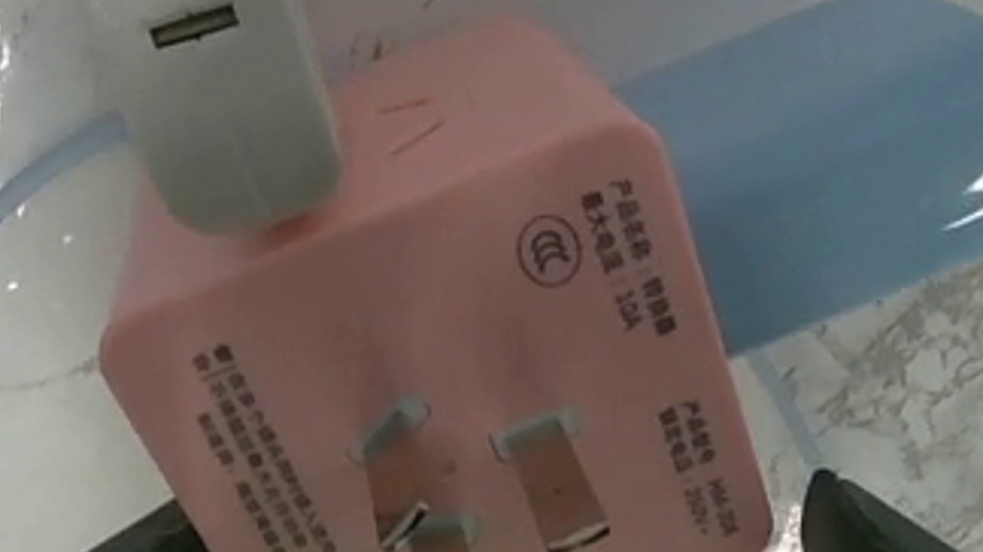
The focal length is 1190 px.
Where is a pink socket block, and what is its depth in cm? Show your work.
Pixel: (496, 283)
Opposite edges: (170, 485), (695, 254)
Span in the image = √((695 - 170)² + (485 - 254)²) = 574 px
Physical span ≈ 5.7 cm
Distance from the camera = focal length · physical span / span in the image = 1190 · 5.7 / 574 = 11.8 cm
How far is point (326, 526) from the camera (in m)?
0.124
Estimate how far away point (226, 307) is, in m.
0.113
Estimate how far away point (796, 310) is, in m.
0.139
